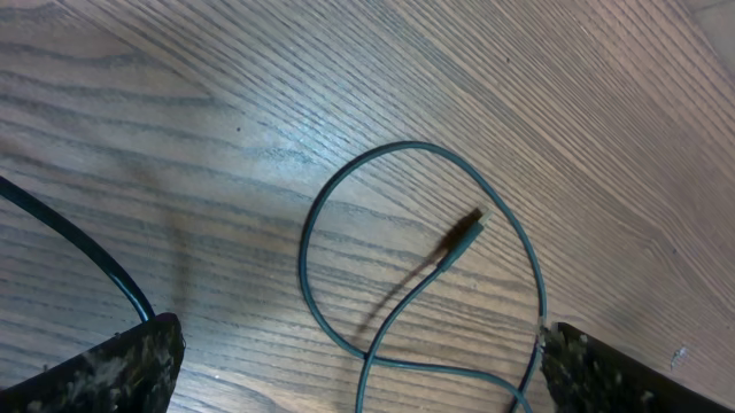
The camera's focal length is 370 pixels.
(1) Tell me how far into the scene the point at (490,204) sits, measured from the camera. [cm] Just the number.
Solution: 24.5
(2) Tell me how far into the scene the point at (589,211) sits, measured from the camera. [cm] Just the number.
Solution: 28.3
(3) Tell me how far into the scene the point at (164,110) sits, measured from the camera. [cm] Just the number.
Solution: 16.6
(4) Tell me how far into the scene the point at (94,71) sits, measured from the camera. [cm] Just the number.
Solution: 15.4
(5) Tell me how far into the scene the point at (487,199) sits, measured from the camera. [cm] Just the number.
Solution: 24.3
